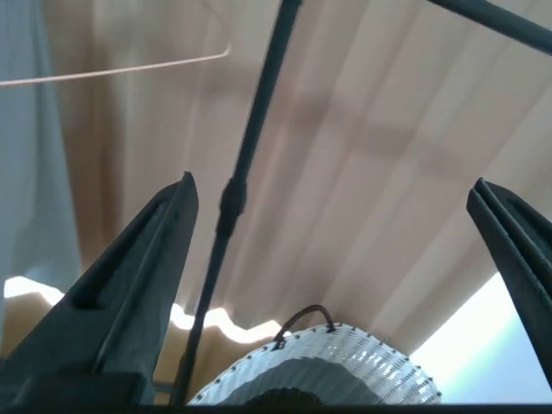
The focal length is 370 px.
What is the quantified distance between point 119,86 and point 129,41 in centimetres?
10.0

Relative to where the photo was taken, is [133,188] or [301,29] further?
[133,188]

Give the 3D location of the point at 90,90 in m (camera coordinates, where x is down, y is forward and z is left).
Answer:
(-0.234, 0.777, 0.370)

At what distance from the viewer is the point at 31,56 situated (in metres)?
0.699

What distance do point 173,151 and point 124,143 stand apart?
0.105m

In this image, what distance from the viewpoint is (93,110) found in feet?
2.653

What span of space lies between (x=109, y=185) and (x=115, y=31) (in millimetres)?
387

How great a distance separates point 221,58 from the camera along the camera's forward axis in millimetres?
723

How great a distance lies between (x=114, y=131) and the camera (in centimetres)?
84.5

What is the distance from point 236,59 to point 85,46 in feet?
0.902

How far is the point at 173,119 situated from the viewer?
32.31 inches

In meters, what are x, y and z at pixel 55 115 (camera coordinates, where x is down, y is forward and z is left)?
(-0.182, 0.778, 0.437)

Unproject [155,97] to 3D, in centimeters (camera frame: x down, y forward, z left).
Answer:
(-22.5, 78.5, 24.4)

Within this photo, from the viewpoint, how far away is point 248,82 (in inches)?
29.58

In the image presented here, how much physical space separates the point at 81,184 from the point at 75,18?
0.404 m

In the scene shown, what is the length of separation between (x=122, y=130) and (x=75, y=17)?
233 millimetres

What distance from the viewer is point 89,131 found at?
846 mm

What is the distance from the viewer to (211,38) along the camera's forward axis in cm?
69.7

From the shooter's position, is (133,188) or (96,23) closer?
(96,23)

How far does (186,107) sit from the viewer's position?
80.0cm
